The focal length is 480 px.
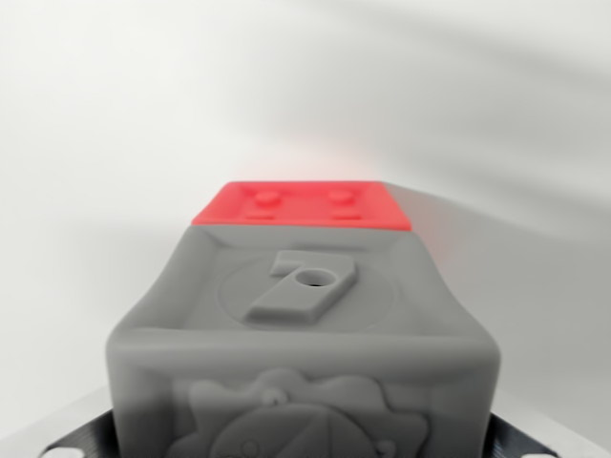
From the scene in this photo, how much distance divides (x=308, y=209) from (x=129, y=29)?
82 mm

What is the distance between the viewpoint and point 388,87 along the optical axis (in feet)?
0.518

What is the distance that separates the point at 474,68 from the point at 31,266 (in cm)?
16.8

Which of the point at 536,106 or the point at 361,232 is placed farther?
the point at 536,106

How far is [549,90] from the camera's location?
158mm

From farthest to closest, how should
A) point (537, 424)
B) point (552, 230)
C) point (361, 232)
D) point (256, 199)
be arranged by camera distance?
point (552, 230), point (256, 199), point (361, 232), point (537, 424)

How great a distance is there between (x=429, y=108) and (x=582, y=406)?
0.440 feet

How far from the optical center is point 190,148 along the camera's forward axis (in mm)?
164

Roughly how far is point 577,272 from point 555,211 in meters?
0.025

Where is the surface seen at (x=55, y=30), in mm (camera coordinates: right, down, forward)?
(-81, -63, 153)

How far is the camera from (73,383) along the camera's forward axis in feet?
0.623

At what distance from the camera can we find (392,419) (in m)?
0.073

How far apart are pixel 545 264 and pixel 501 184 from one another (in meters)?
0.035

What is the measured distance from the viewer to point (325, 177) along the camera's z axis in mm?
167

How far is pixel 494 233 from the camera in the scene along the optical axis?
0.565 feet

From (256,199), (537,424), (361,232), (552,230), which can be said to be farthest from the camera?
(552,230)

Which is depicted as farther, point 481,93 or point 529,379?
point 529,379

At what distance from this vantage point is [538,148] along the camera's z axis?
0.163 meters

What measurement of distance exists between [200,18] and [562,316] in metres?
0.164

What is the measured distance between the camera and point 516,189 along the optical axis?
16.7 centimetres

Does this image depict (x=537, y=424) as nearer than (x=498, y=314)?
Yes

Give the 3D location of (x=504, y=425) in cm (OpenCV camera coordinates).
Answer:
(3.3, 3.4, 8.4)

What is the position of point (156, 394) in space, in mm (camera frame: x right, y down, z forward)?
(-23, 24, 71)
